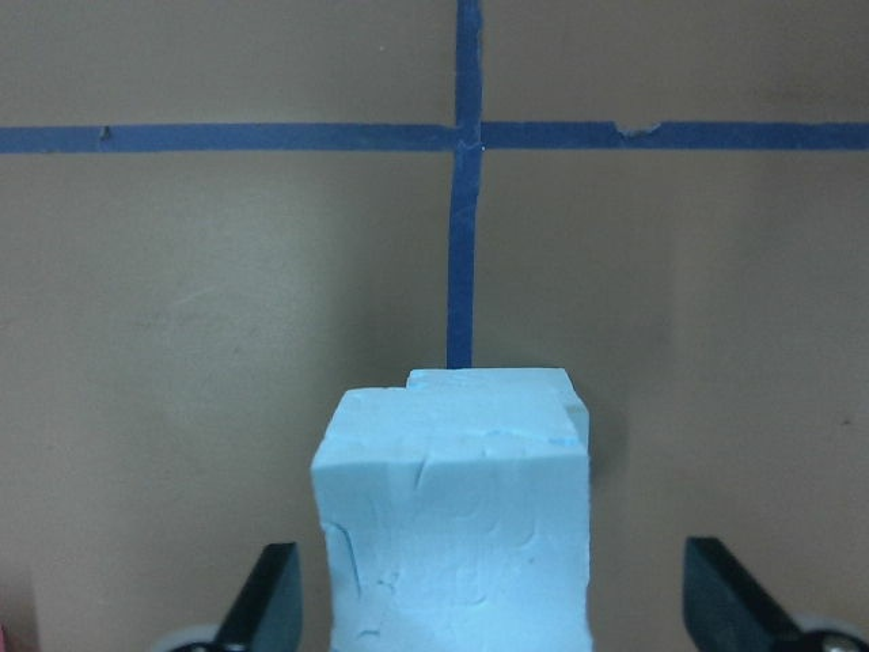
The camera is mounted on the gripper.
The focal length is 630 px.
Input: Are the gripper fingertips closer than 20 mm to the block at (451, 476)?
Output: no
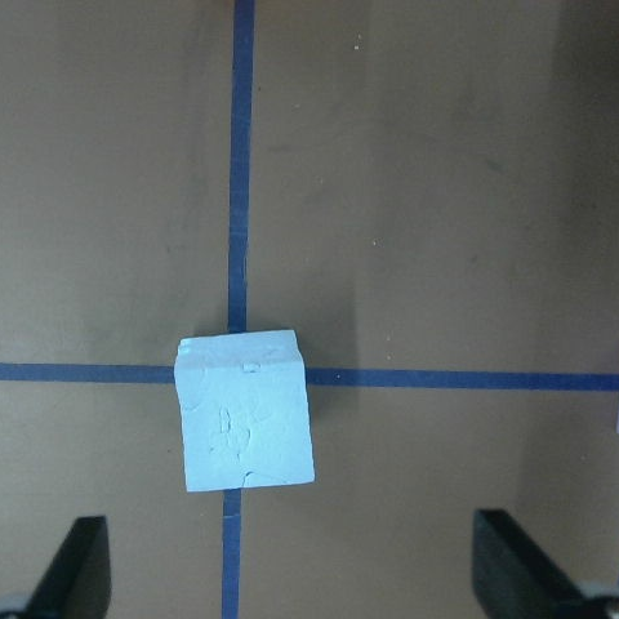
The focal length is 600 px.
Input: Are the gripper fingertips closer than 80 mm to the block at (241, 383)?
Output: no
